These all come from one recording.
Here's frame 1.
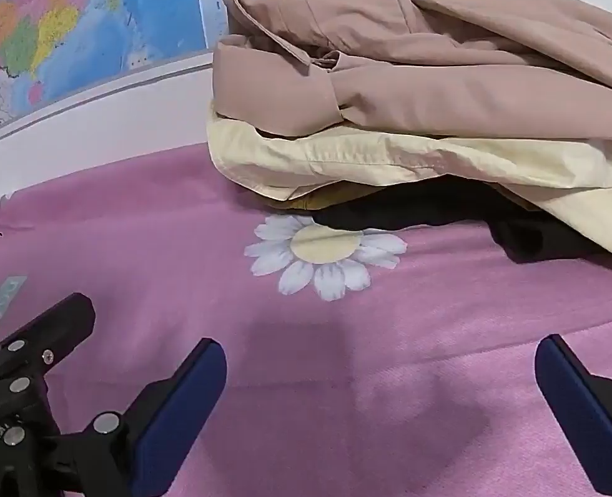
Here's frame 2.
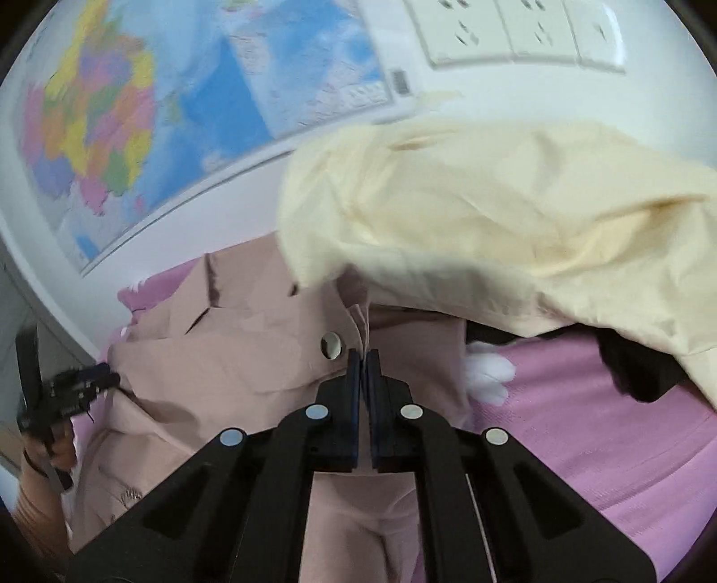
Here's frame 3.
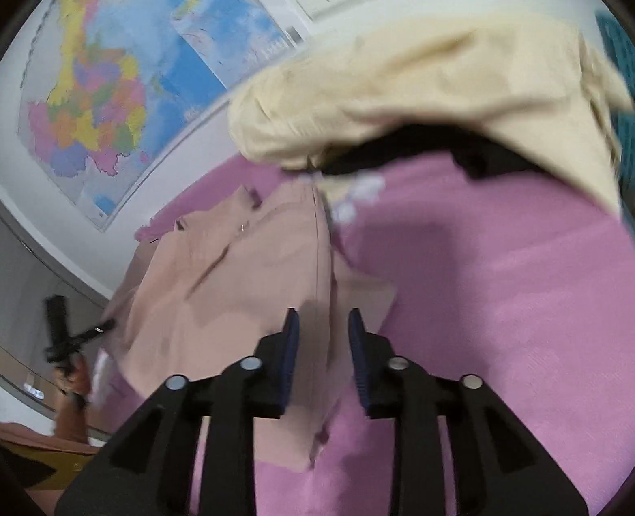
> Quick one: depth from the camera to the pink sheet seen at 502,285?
13.1 cm.
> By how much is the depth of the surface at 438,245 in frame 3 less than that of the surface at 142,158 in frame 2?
6.9 cm.
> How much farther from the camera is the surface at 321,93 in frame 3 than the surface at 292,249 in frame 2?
3.4 cm.
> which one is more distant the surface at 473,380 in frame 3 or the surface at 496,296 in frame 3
The surface at 496,296 in frame 3.
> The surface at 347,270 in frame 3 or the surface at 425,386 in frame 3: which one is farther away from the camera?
The surface at 347,270 in frame 3.
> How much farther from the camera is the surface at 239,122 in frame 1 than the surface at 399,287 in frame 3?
12.1 cm.
